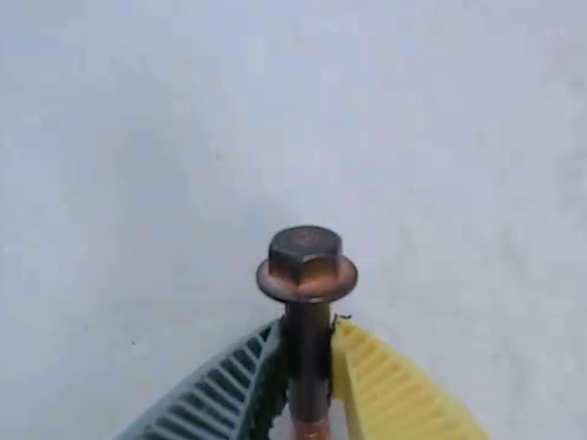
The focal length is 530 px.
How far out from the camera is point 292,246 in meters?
0.11

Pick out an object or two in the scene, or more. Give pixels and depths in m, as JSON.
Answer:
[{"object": "bolt", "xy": [305, 263], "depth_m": 0.106}]

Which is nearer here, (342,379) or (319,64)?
(342,379)

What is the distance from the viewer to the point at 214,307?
0.538 ft

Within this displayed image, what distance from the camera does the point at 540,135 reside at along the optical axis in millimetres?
158

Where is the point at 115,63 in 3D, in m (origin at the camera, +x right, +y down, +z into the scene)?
(-0.060, -0.052, 0.184)

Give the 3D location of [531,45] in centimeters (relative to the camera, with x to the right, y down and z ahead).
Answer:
(7.4, -5.4, 16.4)

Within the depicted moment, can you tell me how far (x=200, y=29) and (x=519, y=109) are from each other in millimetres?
107

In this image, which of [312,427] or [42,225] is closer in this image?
[312,427]

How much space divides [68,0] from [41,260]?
9.1cm

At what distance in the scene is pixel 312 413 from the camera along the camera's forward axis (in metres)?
0.12

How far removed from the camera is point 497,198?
0.16m

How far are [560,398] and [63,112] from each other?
0.589 feet

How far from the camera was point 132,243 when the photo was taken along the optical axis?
172 mm

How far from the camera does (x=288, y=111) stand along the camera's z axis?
0.563ft

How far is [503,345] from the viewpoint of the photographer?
0.495 ft
